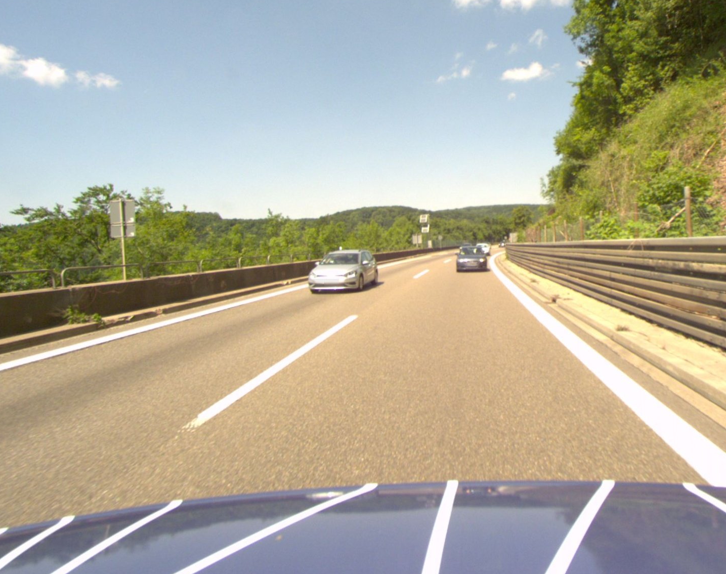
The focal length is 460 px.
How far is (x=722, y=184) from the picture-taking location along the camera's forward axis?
9.67 meters

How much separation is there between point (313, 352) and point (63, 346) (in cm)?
489

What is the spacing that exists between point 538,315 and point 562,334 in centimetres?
222

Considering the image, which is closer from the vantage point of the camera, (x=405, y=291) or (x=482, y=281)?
(x=405, y=291)

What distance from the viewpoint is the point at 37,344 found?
9279mm

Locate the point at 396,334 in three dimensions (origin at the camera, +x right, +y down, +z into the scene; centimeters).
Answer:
(71, 87, 868)

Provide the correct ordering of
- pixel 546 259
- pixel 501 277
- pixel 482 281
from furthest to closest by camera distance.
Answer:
pixel 501 277 > pixel 482 281 > pixel 546 259

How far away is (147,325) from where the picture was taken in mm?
11673

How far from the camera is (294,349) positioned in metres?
8.15

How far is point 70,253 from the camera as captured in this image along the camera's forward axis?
92.6 ft

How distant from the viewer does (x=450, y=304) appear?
12327mm

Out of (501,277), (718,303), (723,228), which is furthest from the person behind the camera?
(501,277)

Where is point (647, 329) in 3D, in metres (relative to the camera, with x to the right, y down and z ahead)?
(4.64, 0.71, 6.81)

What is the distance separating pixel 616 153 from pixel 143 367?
18923 millimetres

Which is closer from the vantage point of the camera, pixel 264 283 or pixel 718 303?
pixel 718 303

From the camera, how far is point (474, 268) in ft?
82.2

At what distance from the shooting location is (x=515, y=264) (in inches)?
1135

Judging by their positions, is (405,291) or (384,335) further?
(405,291)

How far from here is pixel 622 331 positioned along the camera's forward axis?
717cm

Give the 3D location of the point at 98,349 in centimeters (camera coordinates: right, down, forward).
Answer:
(-449, 104, 936)

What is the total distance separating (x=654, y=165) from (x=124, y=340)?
46.6 ft

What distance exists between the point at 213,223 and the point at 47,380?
22.8m

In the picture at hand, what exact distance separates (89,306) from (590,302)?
11062mm
